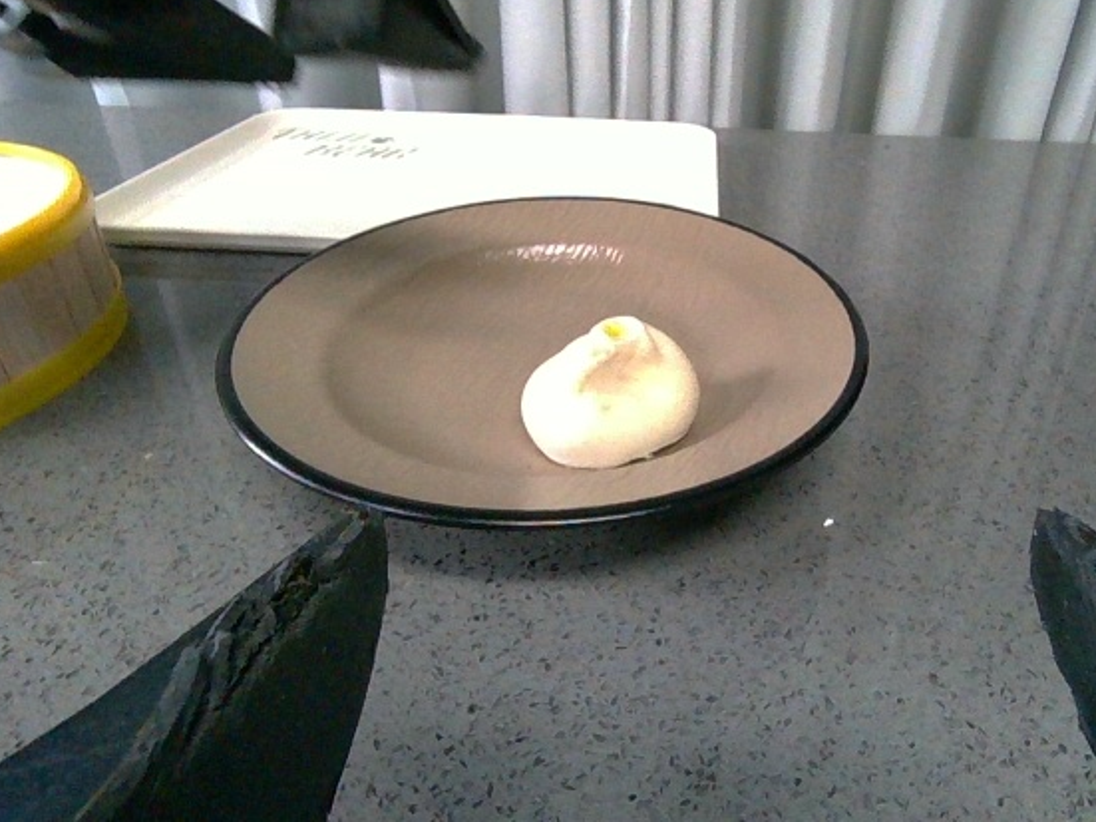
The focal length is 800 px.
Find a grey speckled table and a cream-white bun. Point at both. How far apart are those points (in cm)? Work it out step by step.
Grey speckled table: pixel (828, 665), depth ≈ 21.8 cm
Cream-white bun: pixel (611, 393), depth ≈ 23.7 cm
Difference in the image plane ≈ 9.6 cm
Depth difference = 23.7 - 21.8 = 1.9 cm
Distance = sqrt(difference in the image plane^2 + depth difference^2) = sqrt(9.6^2 + 1.9^2) = 9.8 cm
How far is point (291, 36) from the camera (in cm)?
23.5
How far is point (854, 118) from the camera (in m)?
0.721
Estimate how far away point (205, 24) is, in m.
0.222
